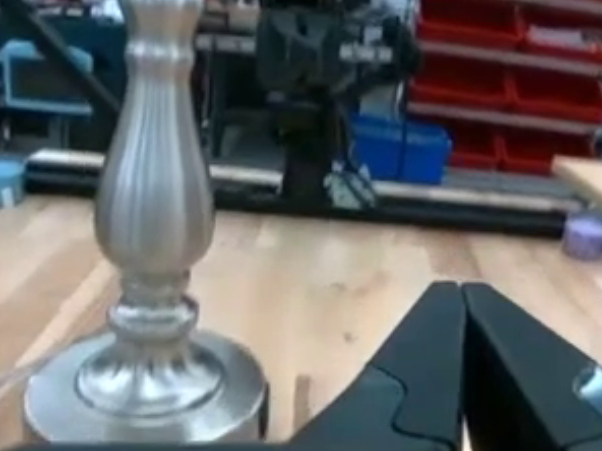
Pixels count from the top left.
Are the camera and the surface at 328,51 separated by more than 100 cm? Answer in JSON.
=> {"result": false}
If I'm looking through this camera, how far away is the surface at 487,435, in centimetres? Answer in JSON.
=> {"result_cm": 8.3}
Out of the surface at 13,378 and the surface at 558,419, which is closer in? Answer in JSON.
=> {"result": "surface at 558,419"}
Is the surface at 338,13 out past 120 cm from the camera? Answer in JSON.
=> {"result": false}
